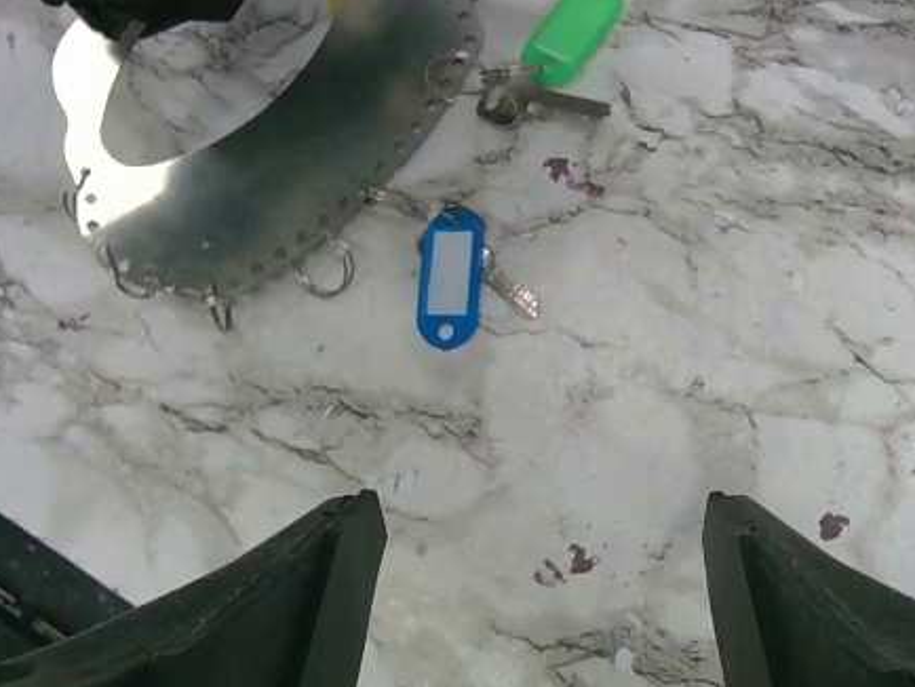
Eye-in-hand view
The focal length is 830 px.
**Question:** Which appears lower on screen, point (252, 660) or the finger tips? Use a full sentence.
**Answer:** Point (252, 660) is lower in the 2D image.

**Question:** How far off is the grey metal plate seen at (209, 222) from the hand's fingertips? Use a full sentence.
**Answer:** Measured from the fingertips, the grey metal plate seen at (209, 222) is 231 mm away.

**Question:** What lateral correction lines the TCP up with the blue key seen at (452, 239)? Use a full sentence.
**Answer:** The lateral offset of the blue key seen at (452, 239) from the gripper fingertips is 35 mm to the left.

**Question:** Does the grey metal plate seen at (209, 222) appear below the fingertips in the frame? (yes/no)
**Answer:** No.

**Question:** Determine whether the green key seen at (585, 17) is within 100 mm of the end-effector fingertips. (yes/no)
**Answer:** No.

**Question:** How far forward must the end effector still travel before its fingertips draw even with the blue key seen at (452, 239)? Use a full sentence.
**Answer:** Projected onto the approach axis, the distance from the fingertips to the blue key seen at (452, 239) comes to 152 mm.

